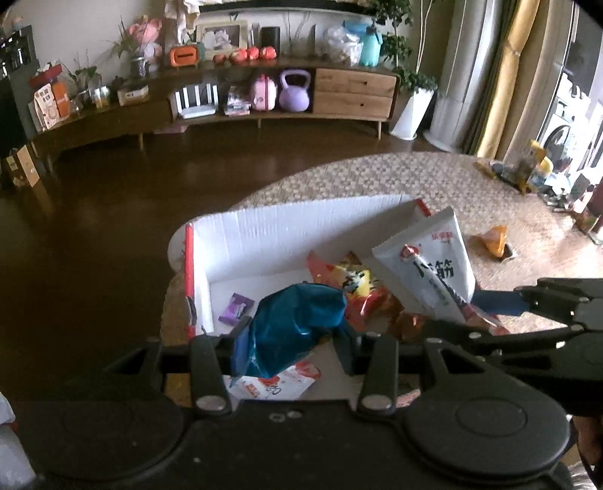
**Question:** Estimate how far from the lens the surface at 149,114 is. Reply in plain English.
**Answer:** The camera is separated from the surface at 149,114 by 4.5ft.

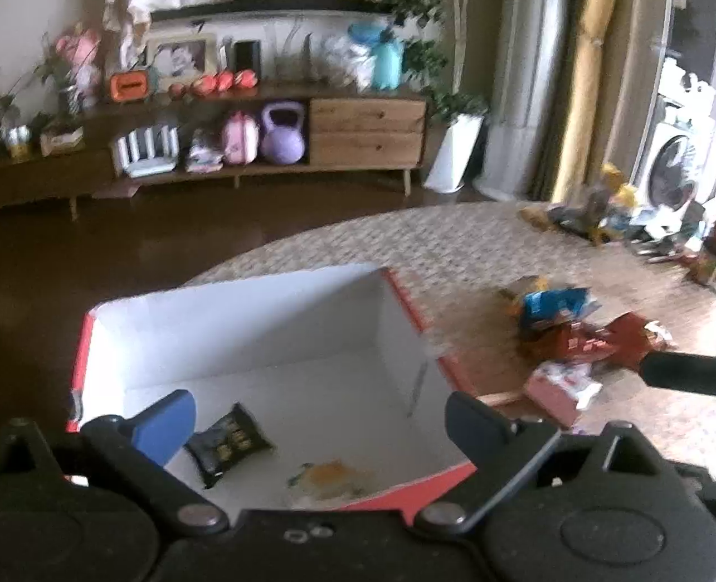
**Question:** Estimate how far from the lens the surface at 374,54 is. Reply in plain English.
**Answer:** The camera is separated from the surface at 374,54 by 5.2ft.

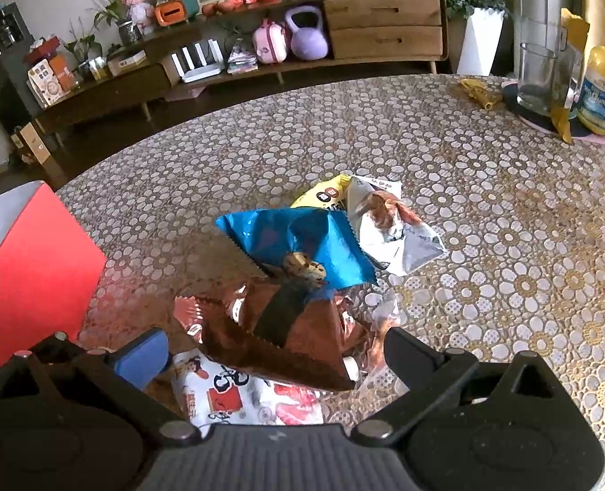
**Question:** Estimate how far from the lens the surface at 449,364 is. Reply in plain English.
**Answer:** The camera is separated from the surface at 449,364 by 0.3ft.

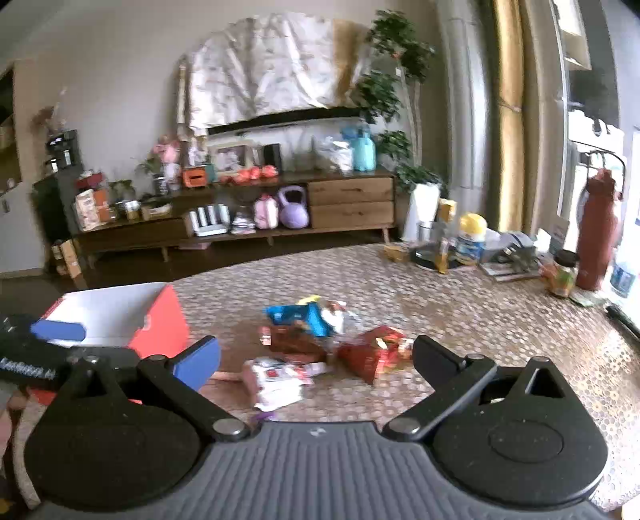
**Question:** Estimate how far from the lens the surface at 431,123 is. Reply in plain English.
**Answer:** The camera is separated from the surface at 431,123 by 5.4ft.

